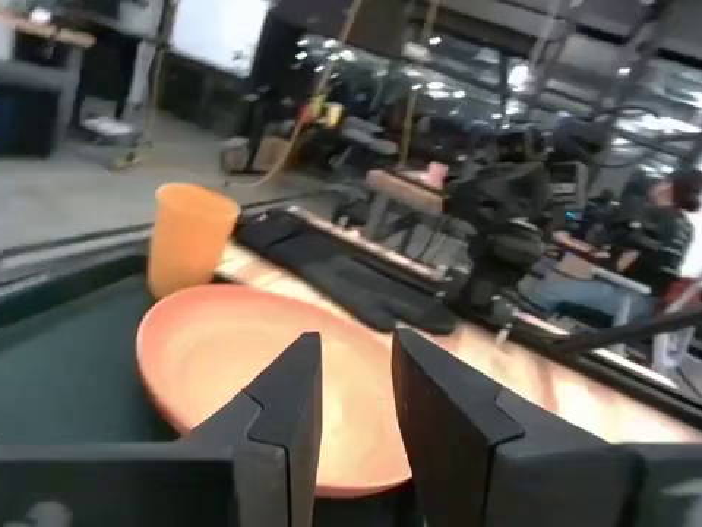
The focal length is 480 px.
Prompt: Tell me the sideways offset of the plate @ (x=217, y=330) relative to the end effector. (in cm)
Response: 9.7cm left

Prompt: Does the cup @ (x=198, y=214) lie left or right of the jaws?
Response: left

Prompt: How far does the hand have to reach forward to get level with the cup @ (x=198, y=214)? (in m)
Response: 0.380m

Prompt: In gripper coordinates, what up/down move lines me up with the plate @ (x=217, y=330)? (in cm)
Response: 14.5cm down

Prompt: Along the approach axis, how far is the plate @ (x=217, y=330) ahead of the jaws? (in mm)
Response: 289mm

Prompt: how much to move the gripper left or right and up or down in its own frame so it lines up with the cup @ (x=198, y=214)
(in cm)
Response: 12.8cm left, 5.9cm down

